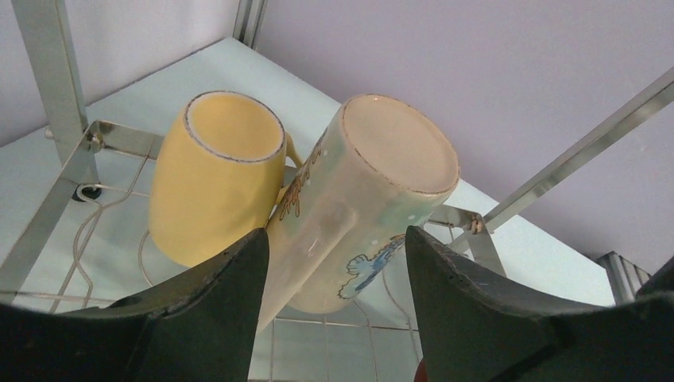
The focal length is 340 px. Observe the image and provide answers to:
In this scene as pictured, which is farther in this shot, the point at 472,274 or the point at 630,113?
the point at 630,113

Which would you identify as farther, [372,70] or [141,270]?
[372,70]

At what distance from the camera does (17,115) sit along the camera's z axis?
28.4 cm

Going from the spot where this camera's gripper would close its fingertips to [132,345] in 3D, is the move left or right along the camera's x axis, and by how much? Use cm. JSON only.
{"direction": "left", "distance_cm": 3.1}

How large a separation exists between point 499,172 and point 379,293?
350 mm

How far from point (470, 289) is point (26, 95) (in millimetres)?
371

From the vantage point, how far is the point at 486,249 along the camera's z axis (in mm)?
362

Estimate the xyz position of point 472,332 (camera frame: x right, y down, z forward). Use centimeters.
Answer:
(2.9, 3.0, 7.4)

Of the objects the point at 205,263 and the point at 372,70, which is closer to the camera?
the point at 205,263

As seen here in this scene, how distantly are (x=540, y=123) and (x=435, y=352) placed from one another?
0.50 m

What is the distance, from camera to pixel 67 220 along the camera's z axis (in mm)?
263

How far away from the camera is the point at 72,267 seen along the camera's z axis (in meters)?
0.24

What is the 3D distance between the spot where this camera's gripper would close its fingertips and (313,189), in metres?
0.04

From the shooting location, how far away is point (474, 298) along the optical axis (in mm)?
74

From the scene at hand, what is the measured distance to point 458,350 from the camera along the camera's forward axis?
0.274ft

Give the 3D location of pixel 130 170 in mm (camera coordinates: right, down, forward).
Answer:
(-191, -20, 311)

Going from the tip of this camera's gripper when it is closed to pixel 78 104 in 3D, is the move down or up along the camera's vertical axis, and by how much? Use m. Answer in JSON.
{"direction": "up", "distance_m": 0.075}

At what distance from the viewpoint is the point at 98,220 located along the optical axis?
0.894 ft

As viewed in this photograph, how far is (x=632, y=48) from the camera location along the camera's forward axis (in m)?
0.41

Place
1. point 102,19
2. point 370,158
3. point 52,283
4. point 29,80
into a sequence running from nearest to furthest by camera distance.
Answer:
point 370,158 → point 52,283 → point 29,80 → point 102,19

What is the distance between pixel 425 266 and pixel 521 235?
1.544 ft

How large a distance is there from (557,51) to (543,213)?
0.28 m

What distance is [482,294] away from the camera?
0.07 metres

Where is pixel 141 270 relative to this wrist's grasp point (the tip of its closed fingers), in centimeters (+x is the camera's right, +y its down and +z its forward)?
(-15.0, 4.3, 11.1)

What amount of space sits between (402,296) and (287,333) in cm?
12.9

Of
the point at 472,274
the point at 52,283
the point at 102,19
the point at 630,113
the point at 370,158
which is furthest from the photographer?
the point at 102,19

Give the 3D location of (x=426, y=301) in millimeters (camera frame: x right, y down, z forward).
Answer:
(29, 36, 112)
